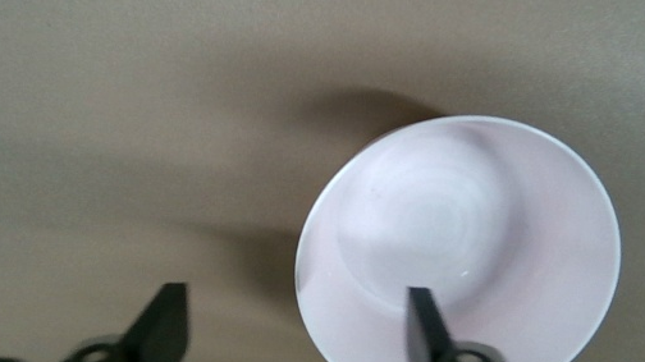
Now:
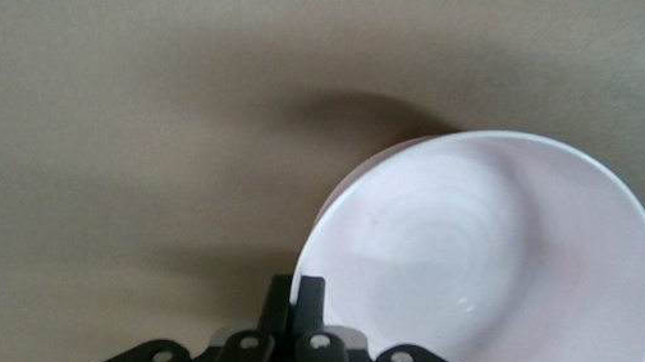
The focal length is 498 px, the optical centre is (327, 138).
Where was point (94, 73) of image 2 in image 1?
[131, 63]
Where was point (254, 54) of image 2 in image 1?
[264, 46]
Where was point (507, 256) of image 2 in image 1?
[482, 218]
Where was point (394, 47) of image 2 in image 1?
[382, 40]
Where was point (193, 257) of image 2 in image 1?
[213, 220]
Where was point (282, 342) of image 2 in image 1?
on the gripper
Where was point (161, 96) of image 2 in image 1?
[187, 82]
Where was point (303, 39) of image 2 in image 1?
[305, 33]
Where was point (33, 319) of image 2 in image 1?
[78, 274]
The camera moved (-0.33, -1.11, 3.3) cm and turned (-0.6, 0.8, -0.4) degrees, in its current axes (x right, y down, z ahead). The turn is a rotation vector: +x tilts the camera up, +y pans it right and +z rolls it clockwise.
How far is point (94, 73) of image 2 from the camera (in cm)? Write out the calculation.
In image 1: (131, 63)
Lens distortion: small
Without the rotation = (131, 63) rotated by (0.6, -0.8, 0.4) degrees = (123, 56)
Disparity in x = 123 - 94 = 29 px
Pixels from centre = 123 - 327 = -204 px
Depth = (focal length * move right - pixels from centre * move ahead) / disparity = (498 * (-0.33) - (-204) * 3.3) / 29 = (-164.34 - (-673.2)) / 29 = 508.86 / 29 = 17.5 cm
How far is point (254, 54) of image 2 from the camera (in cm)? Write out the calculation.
In image 1: (264, 46)
Lens distortion: small
Without the rotation = (264, 46) rotated by (0.6, -0.8, 0.4) degrees = (257, 40)
Disparity in y = 40 - 54 = -14 px
Pixels from centre = 40 - 138 = -98 px
Depth = (focal length * move down - pixels from centre * move ahead) / disparity = (498 * (-1.11) - (-98) * 3.3) / (-14) = (-552.78 - (-323.4)) / (-14) = -229.38 / (-14) = 16.4 cm
